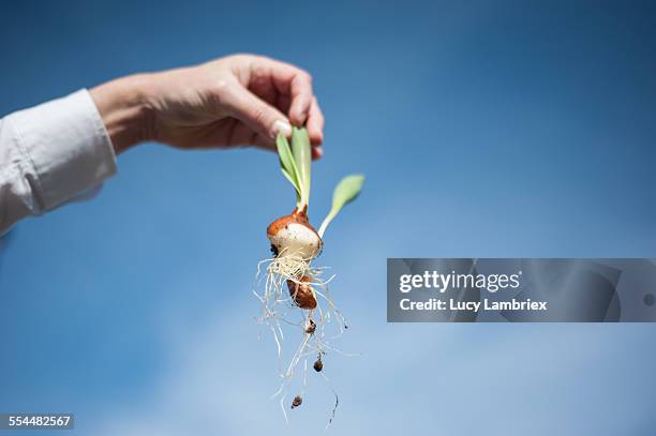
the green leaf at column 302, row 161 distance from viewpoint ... 90.4 cm
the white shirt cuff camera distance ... 84.0 cm
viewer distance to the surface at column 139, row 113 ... 93.3 cm
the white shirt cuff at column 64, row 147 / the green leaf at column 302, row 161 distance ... 20.2 cm
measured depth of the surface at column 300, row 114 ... 89.8 cm
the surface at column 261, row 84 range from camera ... 95.3 cm
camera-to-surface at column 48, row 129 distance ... 83.0 cm
